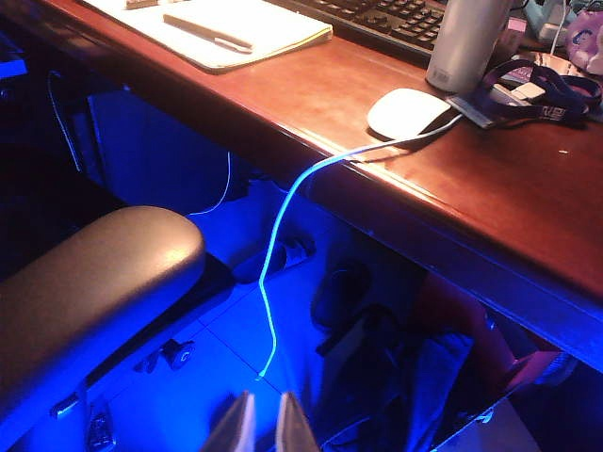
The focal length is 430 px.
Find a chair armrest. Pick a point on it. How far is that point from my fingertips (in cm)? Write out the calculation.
Where the fingertips would meet: pixel (267, 398), depth: about 9.5 cm
Chair armrest: pixel (93, 283), depth: about 30.4 cm
Ahead = object depth - fingertip depth = 30.4 - 9.5 = 20.9 cm
Right of the fingertips: about -14.4 cm
Down from the fingertips: about 0.2 cm
Distance = sqrt(ahead^2 + right^2 + down^2) = sqrt(20.9^2 + (-14.4)^2 + 0.2^2) = 25.4 cm
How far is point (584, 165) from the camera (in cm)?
42.5
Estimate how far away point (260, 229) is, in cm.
142.1
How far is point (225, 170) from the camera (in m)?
1.376
